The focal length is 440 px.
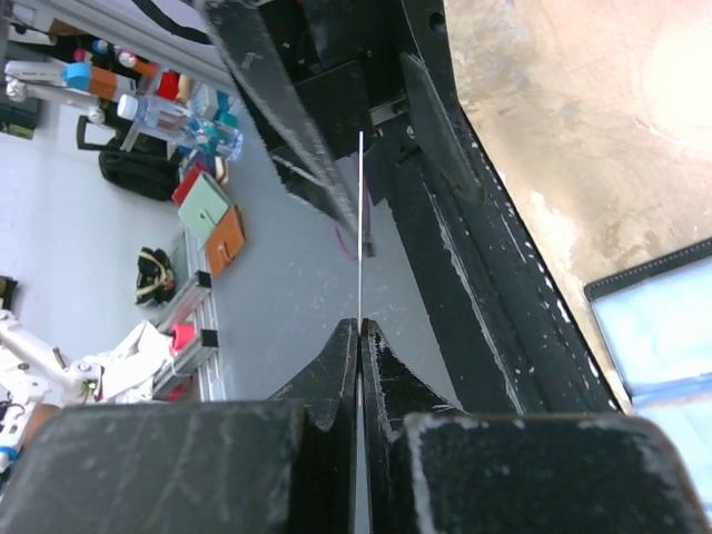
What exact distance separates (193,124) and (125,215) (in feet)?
7.566

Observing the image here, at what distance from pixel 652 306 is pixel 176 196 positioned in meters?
0.736

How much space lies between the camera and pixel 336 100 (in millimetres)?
222

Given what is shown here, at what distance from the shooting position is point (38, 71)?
124.3 cm

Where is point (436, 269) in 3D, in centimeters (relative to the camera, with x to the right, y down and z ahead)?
(6.5, -0.4, 39.6)

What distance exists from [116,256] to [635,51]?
2733 mm

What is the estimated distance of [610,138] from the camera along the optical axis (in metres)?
0.305

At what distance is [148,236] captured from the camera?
2692 millimetres

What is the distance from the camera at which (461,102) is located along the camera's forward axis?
0.409m

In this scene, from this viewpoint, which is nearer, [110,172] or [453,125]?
[453,125]

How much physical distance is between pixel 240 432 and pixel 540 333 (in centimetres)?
32.2

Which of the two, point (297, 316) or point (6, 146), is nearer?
point (297, 316)

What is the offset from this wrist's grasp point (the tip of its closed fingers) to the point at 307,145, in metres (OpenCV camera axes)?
(-0.022, -0.071, 0.031)

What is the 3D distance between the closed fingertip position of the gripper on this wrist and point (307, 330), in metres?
0.385

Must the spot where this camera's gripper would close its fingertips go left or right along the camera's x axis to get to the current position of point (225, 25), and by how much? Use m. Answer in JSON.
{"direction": "left", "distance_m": 0.053}

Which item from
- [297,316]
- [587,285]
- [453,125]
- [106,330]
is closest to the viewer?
[453,125]

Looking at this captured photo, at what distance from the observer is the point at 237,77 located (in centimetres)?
17.8

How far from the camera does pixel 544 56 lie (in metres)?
0.352

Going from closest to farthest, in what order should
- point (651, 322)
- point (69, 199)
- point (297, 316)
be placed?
point (651, 322), point (297, 316), point (69, 199)

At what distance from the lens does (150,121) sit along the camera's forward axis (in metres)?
0.645

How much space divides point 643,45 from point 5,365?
88.9cm

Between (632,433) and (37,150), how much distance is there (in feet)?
10.540

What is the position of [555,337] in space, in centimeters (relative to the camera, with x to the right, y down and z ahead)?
(13.7, 4.6, 31.3)

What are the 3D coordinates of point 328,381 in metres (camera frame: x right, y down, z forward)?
(-0.007, 0.022, 0.089)

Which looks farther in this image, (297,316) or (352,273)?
(297,316)

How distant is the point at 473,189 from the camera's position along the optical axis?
0.193 m

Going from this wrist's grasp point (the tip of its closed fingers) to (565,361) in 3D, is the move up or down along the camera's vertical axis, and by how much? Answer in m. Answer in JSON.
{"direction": "down", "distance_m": 0.043}
